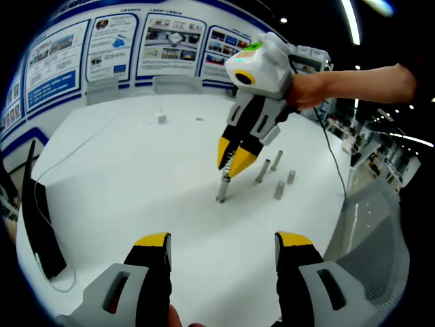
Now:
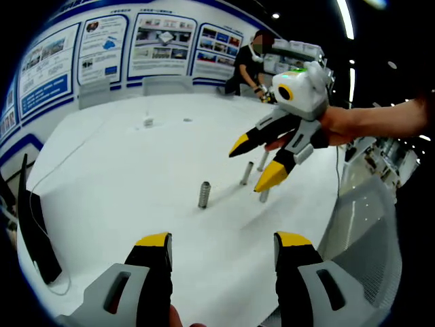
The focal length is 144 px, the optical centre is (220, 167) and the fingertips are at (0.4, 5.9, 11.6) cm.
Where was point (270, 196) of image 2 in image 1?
[282, 196]
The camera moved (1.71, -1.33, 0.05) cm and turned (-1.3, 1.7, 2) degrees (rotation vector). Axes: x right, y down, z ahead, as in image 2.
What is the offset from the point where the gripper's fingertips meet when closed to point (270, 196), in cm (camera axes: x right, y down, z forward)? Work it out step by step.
In image 1: (282, 196)
Lens distortion: small
With the camera's turn undone = (282, 196) rotated by (1.3, -1.7, -2) degrees = (278, 190)
Shift in x = 278 − 270 = 8 px, too small to triangulate
Depth by eye ≈ 30.6 cm
Right of the camera ≈ 11.4 cm
Down from the camera ≈ 6.7 cm
From the fingertips = (right, down, depth) − fingertips = (11.4, 6.7, 30.6) − (0.4, 5.9, 11.6) = (11.0, 0.8, 19.0) cm
Between the fingers? no
